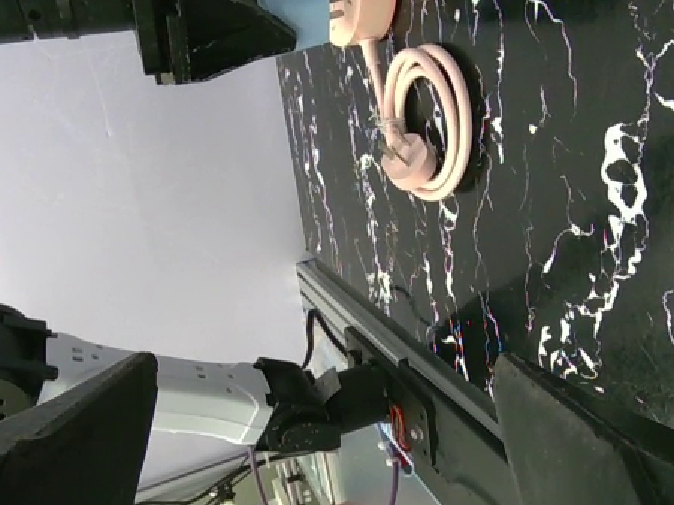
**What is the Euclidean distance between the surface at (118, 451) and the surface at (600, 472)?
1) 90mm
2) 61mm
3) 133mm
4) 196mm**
1) 90mm

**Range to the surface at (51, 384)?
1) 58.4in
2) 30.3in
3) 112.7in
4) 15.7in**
4) 15.7in

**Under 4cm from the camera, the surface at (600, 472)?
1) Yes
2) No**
2) No

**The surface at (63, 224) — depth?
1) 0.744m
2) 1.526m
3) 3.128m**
1) 0.744m

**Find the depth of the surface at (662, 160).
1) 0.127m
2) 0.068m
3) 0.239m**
3) 0.239m

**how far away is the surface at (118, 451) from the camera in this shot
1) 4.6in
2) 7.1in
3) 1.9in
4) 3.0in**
1) 4.6in

